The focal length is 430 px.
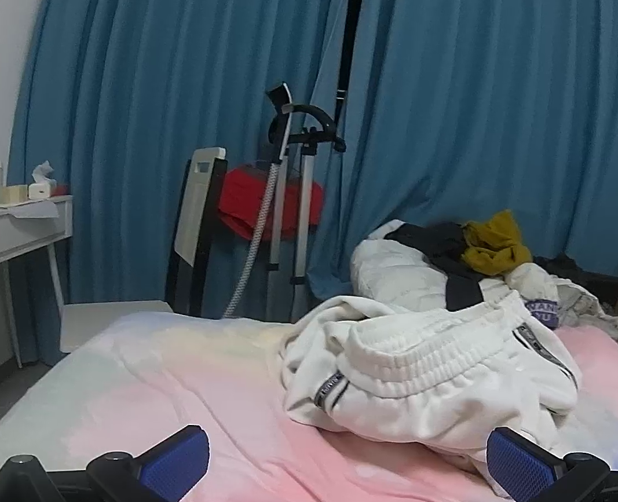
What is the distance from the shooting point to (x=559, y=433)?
0.438 metres

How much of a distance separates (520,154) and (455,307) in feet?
2.766

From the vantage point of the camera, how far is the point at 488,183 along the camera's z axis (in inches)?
64.70

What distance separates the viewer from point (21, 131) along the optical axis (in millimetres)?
1512

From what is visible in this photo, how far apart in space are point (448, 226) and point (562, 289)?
462mm

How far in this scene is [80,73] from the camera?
1571 millimetres

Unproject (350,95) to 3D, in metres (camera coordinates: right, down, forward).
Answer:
(0.149, -0.606, 1.600)

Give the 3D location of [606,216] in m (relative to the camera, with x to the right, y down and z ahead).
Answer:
(1.316, -0.213, 1.619)

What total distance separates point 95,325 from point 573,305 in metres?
1.505

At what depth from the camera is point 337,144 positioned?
51.28 inches

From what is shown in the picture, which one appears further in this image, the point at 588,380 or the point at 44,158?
the point at 44,158

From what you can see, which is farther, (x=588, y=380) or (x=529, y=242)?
(x=529, y=242)

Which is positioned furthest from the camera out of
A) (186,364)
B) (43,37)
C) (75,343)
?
(43,37)

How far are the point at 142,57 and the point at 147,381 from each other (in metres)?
1.531

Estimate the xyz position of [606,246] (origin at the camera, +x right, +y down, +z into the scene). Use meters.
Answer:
(1.335, -0.076, 1.644)

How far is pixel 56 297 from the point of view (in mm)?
1574

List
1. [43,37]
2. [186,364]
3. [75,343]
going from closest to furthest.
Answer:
1. [186,364]
2. [75,343]
3. [43,37]

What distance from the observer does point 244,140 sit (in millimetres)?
1624

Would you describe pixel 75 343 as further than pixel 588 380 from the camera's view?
Yes

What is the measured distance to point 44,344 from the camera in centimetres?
168.7

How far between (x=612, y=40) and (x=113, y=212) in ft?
7.553

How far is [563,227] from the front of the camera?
5.427ft

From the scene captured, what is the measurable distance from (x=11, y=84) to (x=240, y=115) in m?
1.024
